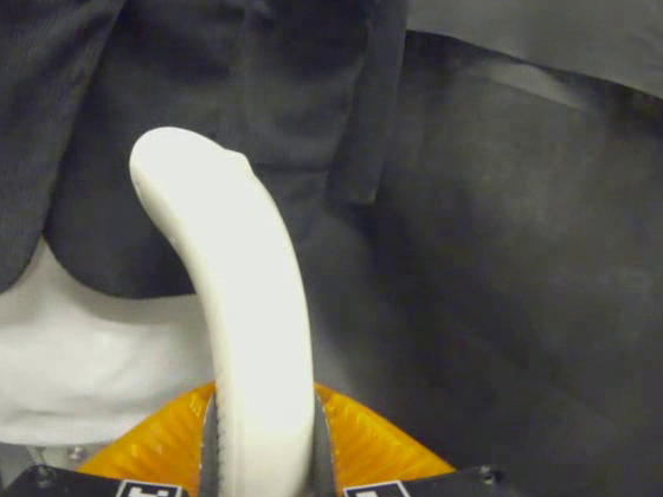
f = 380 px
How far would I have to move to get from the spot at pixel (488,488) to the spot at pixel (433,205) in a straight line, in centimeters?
37.4 centimetres.
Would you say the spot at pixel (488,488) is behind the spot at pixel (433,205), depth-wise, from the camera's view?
Nope.
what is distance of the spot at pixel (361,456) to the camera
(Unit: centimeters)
9.2 centimetres.
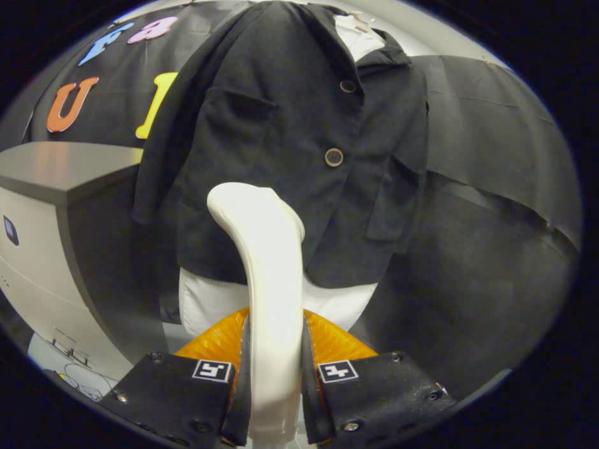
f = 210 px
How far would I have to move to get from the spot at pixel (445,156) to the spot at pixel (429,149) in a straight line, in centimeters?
6.5 centimetres.
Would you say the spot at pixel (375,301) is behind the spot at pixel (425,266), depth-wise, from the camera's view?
Yep.
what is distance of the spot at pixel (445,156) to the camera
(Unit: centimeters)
47.1 centimetres.
